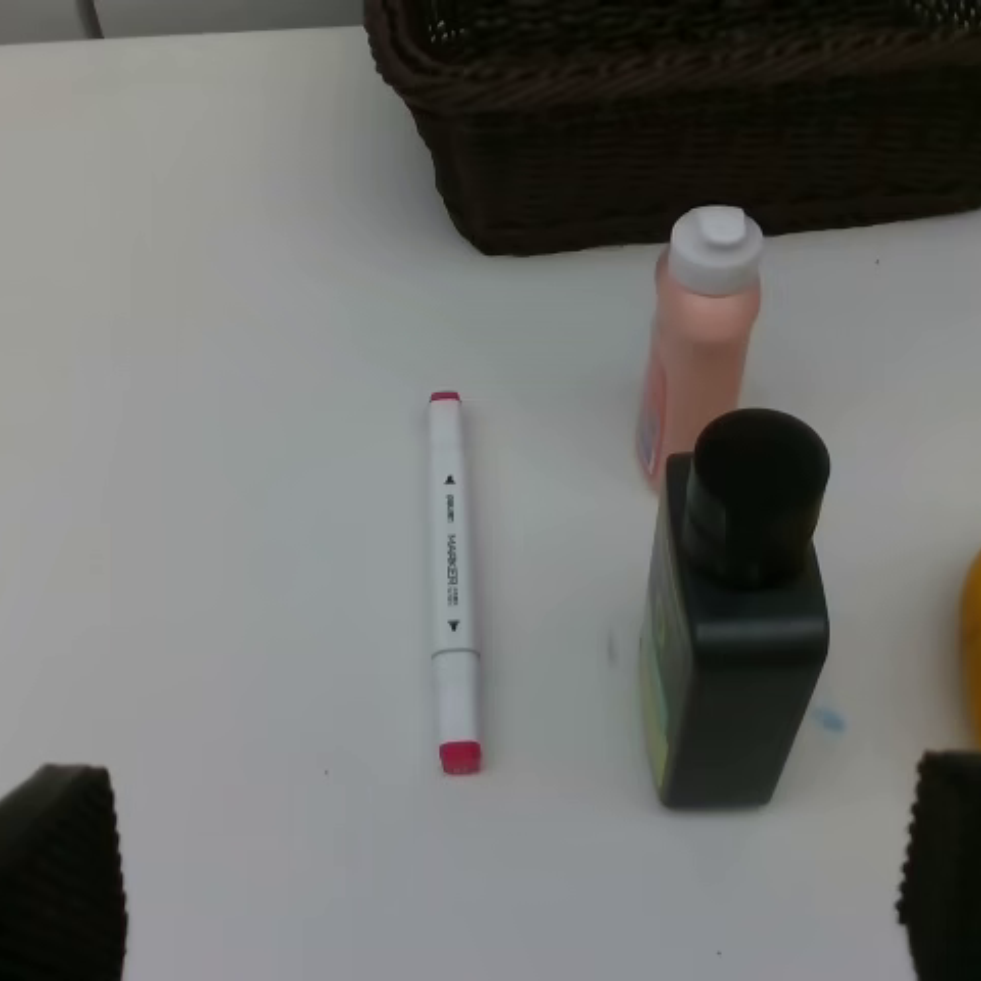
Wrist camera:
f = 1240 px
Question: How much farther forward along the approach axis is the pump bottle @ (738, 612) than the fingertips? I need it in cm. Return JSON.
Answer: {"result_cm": 16.4}

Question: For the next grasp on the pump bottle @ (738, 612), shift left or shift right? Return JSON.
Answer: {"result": "right"}

